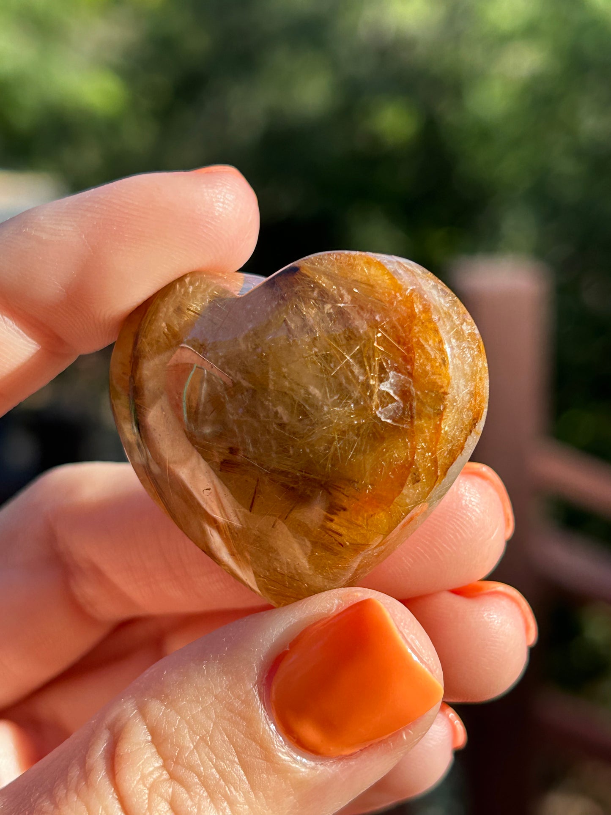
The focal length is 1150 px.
**Does the translucent crystal at <300, 412> have a width larger than 5 cm? Yes or no?**
No.

**From where this photo was taken, how far away is the translucent crystal at <300, 412> (centimetres)? Round it.**
11 cm.

